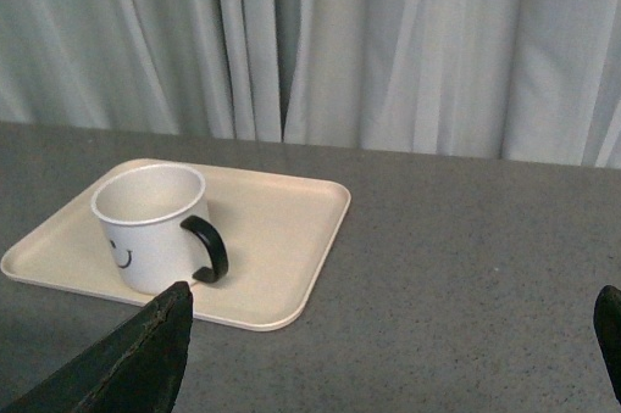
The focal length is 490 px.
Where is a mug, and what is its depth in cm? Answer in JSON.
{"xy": [149, 207], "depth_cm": 45.8}
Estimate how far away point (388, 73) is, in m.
0.596
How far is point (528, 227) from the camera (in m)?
0.526
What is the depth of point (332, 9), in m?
0.591
